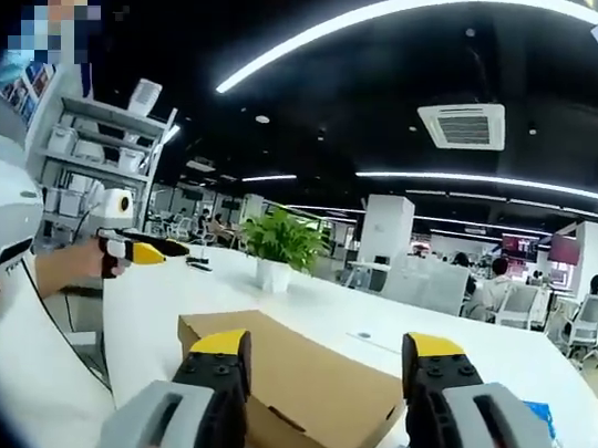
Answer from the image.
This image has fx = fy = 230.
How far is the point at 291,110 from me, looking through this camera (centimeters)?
About 306.2 cm.
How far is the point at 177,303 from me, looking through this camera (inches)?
Maybe 21.6 in.
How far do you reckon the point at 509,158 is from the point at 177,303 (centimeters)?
Approximately 399.4 cm.
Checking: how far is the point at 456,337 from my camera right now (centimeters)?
57.6 cm.
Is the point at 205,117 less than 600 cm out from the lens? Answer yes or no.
Yes.
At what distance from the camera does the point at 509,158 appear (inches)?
That's 89.5 in.
